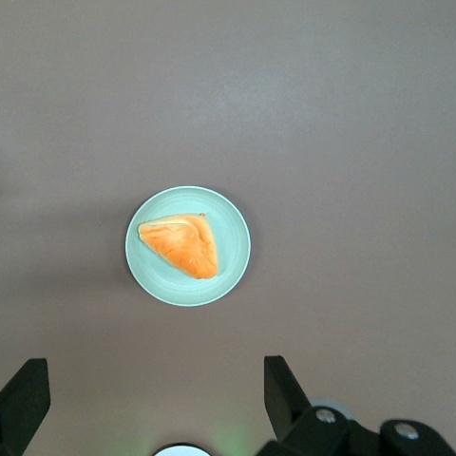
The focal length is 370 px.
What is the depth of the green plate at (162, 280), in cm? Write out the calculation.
Physical span ≈ 20.1 cm
Edge pixels: (125, 246), (250, 246)
Apparent span = 250 - 125 = 125 px
Depth = focal length · physical span / apparent span = 370 · 20.1 / 125 = 59.5 cm
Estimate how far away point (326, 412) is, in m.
0.096
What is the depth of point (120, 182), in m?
0.585
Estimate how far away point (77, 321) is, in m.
0.635
